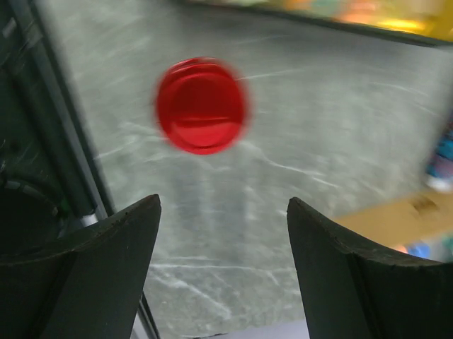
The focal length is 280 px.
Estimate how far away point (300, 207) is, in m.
0.122
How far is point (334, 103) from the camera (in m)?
0.205
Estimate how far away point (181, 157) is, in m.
0.211
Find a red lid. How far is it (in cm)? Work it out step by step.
Position in the image: (200, 102)
Endpoints: (193, 58), (207, 153)
Apparent size = √((207 − 193)² + (153 − 58)²) = 96 px
Actual size ≈ 6.3 cm
Depth = focal length × actual size / apparent size = 280 × 6.3 / 96 = 18.4 cm
